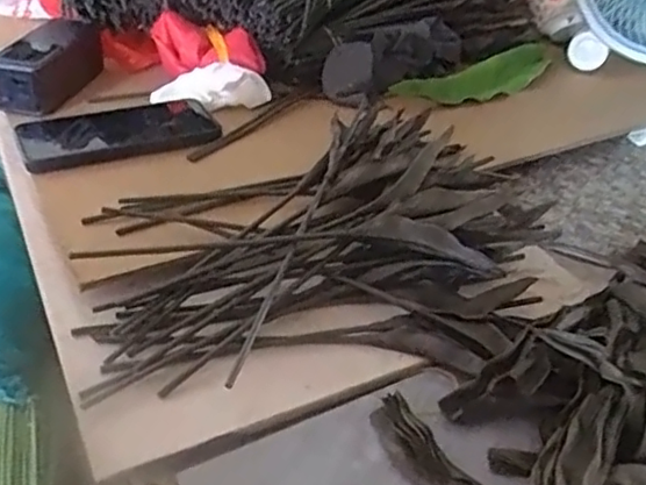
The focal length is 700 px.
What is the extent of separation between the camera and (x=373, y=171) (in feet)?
1.712

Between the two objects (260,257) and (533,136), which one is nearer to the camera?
(260,257)

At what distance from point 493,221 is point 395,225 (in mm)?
70

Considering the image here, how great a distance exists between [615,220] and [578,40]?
323 mm

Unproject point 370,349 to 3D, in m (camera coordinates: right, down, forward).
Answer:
(0.030, 0.068, 0.449)

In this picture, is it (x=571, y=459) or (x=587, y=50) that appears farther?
(x=587, y=50)

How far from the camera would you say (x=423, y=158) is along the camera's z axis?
0.514 meters

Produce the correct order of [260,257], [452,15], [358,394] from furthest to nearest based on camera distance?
[452,15] → [260,257] → [358,394]

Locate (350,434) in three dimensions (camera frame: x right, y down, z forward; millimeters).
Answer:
(16, 110, 403)

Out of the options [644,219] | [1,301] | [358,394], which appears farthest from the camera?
[1,301]

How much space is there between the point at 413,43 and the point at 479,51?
0.136 meters

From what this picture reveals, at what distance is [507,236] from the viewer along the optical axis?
48.5cm

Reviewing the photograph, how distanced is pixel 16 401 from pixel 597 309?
3.016 feet

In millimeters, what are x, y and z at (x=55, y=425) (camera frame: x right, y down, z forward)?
(-402, 274, 1072)

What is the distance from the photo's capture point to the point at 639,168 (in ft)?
2.116

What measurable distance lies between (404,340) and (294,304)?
0.256ft

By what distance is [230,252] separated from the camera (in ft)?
1.504

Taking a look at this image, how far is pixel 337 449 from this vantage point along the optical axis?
39.6 cm

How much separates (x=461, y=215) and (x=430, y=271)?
0.044 m

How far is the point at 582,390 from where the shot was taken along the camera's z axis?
0.395m

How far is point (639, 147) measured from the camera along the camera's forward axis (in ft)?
2.215

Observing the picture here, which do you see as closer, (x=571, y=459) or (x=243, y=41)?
(x=571, y=459)

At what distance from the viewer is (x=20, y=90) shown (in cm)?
64.4
